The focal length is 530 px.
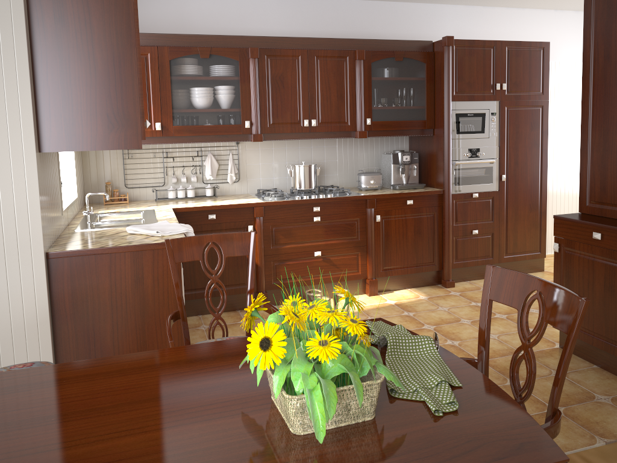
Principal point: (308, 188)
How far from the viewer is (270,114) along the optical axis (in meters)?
4.03

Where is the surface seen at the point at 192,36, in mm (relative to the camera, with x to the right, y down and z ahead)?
(-831, -1091, 3816)

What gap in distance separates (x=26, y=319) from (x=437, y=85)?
3.40 m

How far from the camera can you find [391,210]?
4272mm

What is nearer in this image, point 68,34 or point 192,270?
point 68,34

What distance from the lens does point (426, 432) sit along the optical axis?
979 mm

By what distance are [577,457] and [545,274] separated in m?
2.80

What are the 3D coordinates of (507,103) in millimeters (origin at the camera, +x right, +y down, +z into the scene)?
(1686, -718, 4509)

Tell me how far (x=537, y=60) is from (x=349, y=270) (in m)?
2.42

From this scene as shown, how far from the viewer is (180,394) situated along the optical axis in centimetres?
115

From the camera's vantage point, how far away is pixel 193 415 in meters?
1.06

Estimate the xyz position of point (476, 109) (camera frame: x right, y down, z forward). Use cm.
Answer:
(140, -66, 444)

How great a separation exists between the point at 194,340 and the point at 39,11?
2114 millimetres

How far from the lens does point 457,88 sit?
4.35 metres

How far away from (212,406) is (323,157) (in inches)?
144

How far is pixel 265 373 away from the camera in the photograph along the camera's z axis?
1.24 m

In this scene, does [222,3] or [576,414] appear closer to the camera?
[576,414]

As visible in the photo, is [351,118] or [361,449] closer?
[361,449]

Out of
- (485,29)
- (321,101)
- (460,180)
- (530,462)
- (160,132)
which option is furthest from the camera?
(485,29)

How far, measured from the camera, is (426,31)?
486 centimetres

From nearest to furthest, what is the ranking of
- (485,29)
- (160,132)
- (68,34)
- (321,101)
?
(68,34) → (160,132) → (321,101) → (485,29)

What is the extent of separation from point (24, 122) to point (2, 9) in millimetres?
452

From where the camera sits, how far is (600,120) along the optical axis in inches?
115
